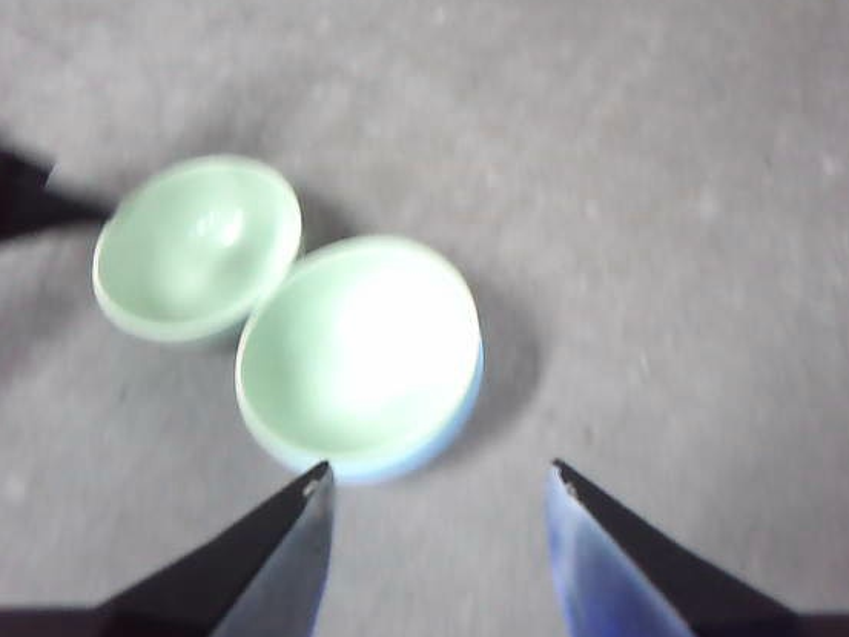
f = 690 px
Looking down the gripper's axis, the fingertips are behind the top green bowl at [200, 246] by 37.1 cm.
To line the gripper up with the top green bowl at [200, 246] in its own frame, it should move 17.1 cm left and 4.1 cm down.
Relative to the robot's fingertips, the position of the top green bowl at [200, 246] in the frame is higher.
